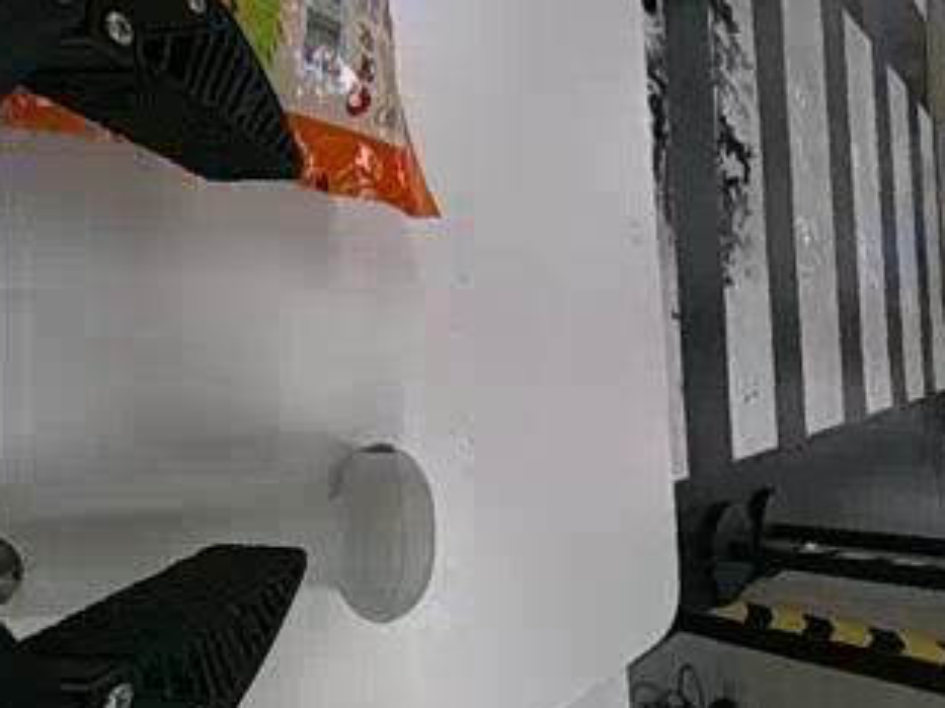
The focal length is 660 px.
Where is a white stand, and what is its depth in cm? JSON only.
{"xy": [387, 533], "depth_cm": 23.6}
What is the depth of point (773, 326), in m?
2.650
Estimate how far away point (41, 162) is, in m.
0.222
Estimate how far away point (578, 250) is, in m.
0.450
